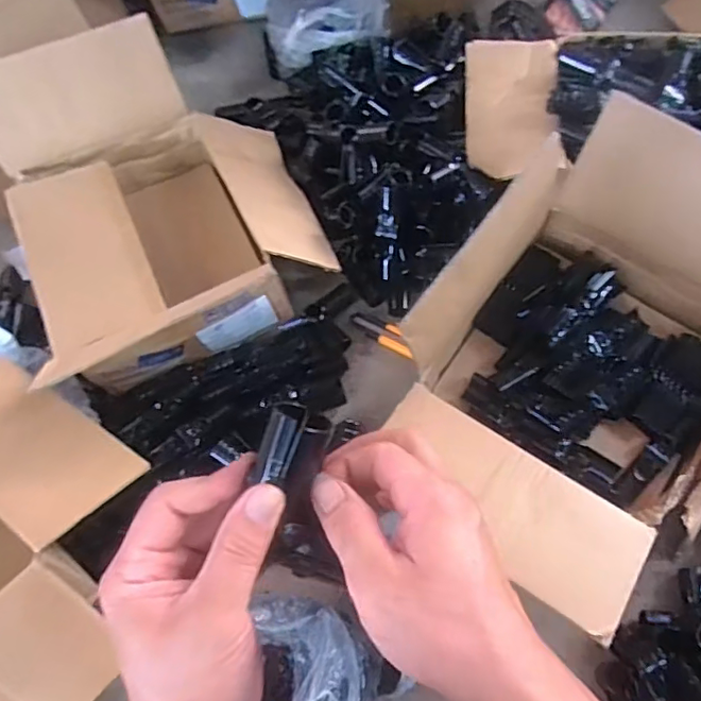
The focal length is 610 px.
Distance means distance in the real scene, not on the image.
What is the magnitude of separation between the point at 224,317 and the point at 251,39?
27.37 inches

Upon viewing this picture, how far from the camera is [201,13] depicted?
120.8 cm

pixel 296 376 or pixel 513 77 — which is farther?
pixel 513 77

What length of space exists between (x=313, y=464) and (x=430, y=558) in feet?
0.261

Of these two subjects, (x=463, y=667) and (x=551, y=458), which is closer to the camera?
(x=463, y=667)

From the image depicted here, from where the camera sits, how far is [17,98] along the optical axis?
86.3 centimetres

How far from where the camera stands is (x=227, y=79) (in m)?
1.179

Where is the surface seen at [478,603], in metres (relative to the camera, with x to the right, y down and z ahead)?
(0.056, 0.111, 0.257)

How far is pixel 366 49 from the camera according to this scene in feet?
3.333

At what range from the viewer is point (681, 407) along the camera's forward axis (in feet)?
2.323

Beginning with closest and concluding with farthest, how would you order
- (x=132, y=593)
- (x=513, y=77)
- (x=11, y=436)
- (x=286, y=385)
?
(x=132, y=593) < (x=11, y=436) < (x=286, y=385) < (x=513, y=77)

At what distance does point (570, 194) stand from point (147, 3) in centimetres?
91.5

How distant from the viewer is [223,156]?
3.022 ft

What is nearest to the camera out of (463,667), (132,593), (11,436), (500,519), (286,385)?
(463,667)

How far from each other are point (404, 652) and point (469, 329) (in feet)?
1.887

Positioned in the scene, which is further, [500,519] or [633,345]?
[633,345]

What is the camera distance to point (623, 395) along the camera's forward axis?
72.0 centimetres

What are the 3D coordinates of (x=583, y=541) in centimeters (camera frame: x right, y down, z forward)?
(24.1, 19.7, 60.2)

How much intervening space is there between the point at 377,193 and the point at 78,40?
440 millimetres

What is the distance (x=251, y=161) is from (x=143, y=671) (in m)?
0.794

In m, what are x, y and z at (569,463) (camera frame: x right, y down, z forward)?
(0.266, 0.137, 0.712)

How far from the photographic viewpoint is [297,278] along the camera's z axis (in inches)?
35.54

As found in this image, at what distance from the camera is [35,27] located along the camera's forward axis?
1.002 meters
